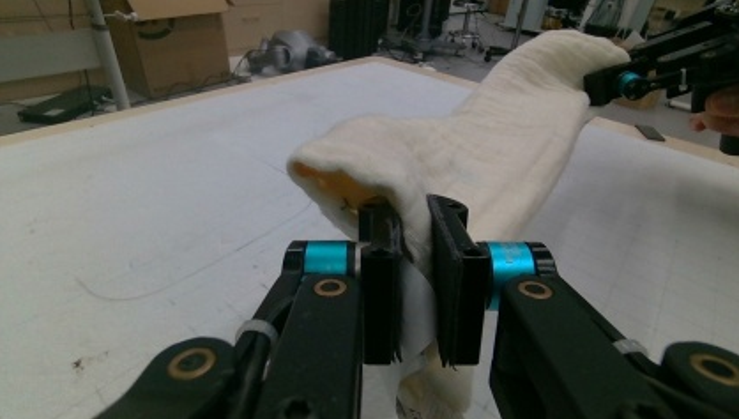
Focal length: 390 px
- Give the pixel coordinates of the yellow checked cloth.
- can't see any yellow checked cloth
- Can you tell if the surface at 198,78 is more than 200 inches away from the camera? Return a boolean.
- false
- Would the surface at 41,36 be more than 100 inches from the camera in this shot? Return a boolean.
- false
